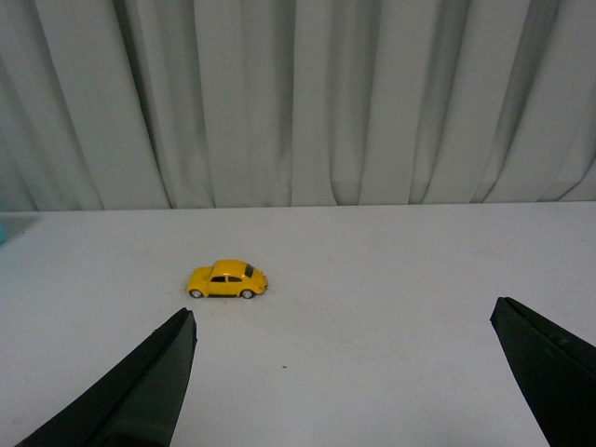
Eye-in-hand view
Comparing point column 445, row 143 and point column 335, row 21, the more distant object is point column 445, row 143.
The distance from the camera to point column 83, row 196 is 63.7 cm.
From the lens, point column 25, row 245 is about 62.9 cm away.
The camera sees point column 18, row 330 at a depth of 44.6 cm.
In this image, the depth of point column 466, row 85 is roughly 55.7 cm.
The estimated distance from point column 83, row 196 to point column 466, row 85 is 65.1 cm.
